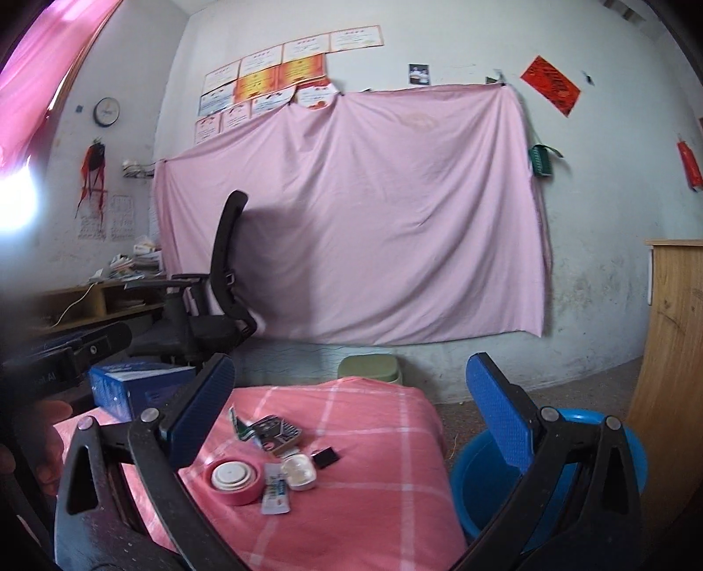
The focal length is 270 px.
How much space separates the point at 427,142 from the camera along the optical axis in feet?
3.32

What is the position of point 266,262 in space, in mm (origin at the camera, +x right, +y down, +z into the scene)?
(-368, -79, 1193)

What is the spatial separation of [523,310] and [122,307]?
1.82 meters

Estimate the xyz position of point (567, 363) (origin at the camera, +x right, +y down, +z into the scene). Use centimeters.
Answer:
(113.0, 42.8, 98.3)

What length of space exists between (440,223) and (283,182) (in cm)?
70.9

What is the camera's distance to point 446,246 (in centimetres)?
102.0

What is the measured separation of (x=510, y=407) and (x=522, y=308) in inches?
45.76

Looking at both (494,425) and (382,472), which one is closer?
(494,425)

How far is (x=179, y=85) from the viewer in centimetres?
130.0

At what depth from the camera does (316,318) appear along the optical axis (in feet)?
3.83

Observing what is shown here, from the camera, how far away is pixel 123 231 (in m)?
1.18

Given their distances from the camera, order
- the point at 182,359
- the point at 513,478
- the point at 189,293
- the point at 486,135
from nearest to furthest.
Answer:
the point at 513,478
the point at 182,359
the point at 486,135
the point at 189,293

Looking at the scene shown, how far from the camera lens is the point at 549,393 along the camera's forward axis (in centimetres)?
96.1

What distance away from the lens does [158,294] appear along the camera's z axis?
1.17 meters

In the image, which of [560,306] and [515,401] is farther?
[560,306]

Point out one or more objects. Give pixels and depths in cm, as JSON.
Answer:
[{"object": "pink checked cloth", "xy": [374, 496], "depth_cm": 17.7}]

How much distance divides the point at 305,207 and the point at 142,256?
0.97 metres

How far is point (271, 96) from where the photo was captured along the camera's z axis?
1.16m
